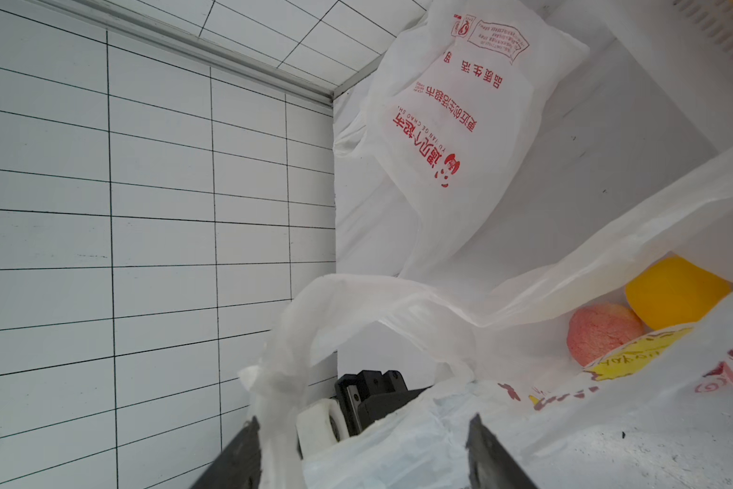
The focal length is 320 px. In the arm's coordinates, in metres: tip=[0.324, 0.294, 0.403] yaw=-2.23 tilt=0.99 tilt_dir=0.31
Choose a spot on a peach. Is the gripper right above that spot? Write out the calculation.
Peach: pixel (605, 332)
Spot straight below the gripper: (643, 326)
Offset right in the image ≈ -0.027 m
Offset up in the image ≈ -0.009 m
Image right, in the arm's axes = (cos(yaw), sin(yaw)) = (cos(-2.23), sin(-2.23)) = (-0.612, -0.790)
Image up, in the arm's axes = (-sin(yaw), cos(yaw)) = (0.790, -0.612)
Move = offset right × image right + offset up × image up = -0.027 × (-0.612, -0.790) + (-0.009) × (0.790, -0.612) = (0.009, 0.027) m
New position = tip + move = (0.324, 0.294) + (0.009, 0.027) = (0.333, 0.321) m
Distance to move = √(0.009² + 0.027²) = 0.028 m
Lined up (within 0.02 m)? 0.028 ≥ 0.02, so no
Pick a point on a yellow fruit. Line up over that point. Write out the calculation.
Yellow fruit: pixel (677, 296)
Spot straight below the gripper: (643, 326)
Offset right in the image ≈ 0.026 m
Offset up in the image ≈ 0.028 m
Image right, in the arm's axes = (cos(yaw), sin(yaw)) = (cos(-2.23), sin(-2.23)) = (-0.612, -0.790)
Image up, in the arm's axes = (-sin(yaw), cos(yaw)) = (0.790, -0.612)
Move = offset right × image right + offset up × image up = 0.026 × (-0.612, -0.790) + 0.028 × (0.790, -0.612) = (0.006, -0.038) m
New position = tip + move = (0.324, 0.294) + (0.006, -0.038) = (0.330, 0.256) m
Distance to move = √(0.006² + (-0.038)²) = 0.038 m
Lined up before the move (within 0.02 m)? 0.038 ≥ 0.02, so no
